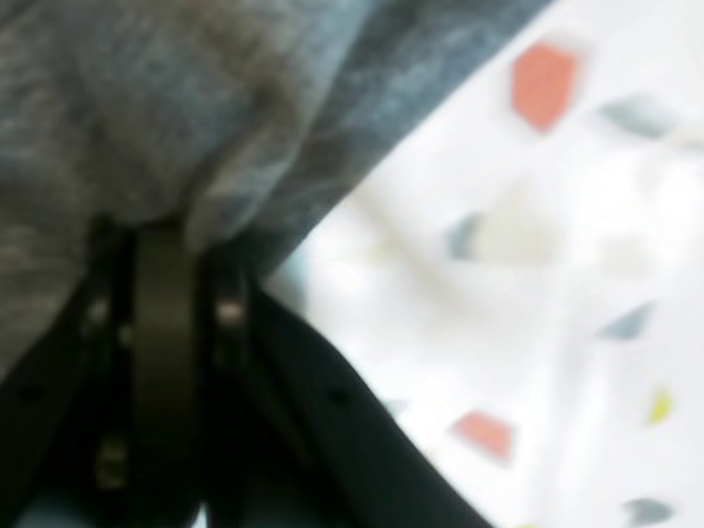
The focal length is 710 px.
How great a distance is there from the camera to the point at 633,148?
0.121 m

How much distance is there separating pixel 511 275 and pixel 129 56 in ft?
0.223

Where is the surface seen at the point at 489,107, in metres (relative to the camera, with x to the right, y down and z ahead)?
(0.019, -0.022, 0.115)

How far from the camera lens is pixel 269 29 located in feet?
0.311

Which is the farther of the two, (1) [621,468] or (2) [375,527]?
(1) [621,468]

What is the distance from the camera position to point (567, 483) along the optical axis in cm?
13.5

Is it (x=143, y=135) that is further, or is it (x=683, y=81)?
(x=683, y=81)

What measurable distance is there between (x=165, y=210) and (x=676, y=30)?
7.7 centimetres

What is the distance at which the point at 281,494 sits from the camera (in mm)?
80

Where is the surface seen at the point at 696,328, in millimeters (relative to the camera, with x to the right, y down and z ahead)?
(54, 11, 132)

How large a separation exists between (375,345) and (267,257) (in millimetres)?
26

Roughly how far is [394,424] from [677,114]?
7.0 centimetres

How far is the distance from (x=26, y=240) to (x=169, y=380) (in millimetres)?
34

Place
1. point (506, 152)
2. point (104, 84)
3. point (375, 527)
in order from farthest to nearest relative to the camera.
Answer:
point (506, 152)
point (104, 84)
point (375, 527)

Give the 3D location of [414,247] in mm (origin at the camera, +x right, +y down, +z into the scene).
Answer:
(9, -2, 118)

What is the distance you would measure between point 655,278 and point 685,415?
0.026m

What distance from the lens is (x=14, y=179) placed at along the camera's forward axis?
97mm

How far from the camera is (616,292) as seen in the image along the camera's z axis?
0.417 ft

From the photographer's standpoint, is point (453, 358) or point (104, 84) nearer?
point (104, 84)

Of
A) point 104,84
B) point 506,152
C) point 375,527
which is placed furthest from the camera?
point 506,152

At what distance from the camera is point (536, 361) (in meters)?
0.127

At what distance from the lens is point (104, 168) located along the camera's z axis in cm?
9.9

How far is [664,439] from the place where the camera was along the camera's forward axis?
13.6cm
